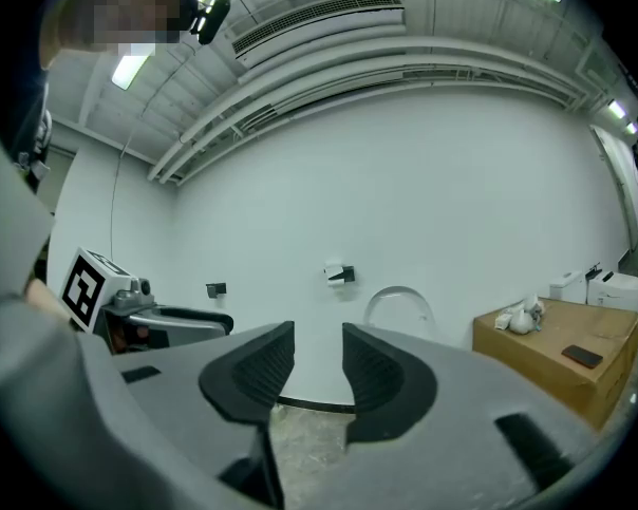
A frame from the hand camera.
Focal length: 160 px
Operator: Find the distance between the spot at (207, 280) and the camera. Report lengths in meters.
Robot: Around 1.420 meters.
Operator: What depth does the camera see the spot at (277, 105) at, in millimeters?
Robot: Around 1108 millimeters.
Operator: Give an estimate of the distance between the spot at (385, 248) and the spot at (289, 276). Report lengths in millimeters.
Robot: Around 674 millimeters.
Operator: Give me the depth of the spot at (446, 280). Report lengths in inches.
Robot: Around 32.1 inches.
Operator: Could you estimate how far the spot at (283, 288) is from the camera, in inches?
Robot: Around 45.0 inches.
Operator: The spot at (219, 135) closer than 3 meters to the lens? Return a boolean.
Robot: True
